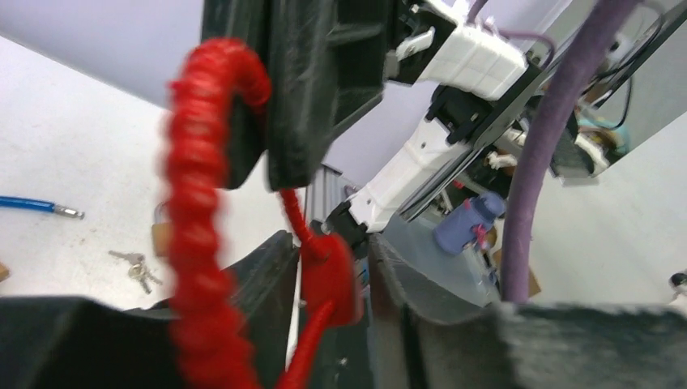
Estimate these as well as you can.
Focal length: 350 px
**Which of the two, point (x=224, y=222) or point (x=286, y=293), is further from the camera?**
Of the pair point (x=224, y=222) and point (x=286, y=293), the one farther out is point (x=224, y=222).

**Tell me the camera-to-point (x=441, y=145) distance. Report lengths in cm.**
The distance between the lens and point (x=441, y=145) is 47.6 cm.

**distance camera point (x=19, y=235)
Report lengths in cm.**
Looking through the camera, point (x=19, y=235) is about 41.7 cm away.

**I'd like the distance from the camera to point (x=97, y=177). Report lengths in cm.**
Relative to the camera, point (x=97, y=177) sits at a depth of 52.6 cm.

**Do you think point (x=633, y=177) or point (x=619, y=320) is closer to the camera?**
Point (x=633, y=177) and point (x=619, y=320) differ in depth, and the closer of them is point (x=619, y=320).

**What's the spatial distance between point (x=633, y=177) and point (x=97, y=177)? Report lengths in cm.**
Measured in 3D, the distance from point (x=633, y=177) to point (x=97, y=177) is 268.4 cm.

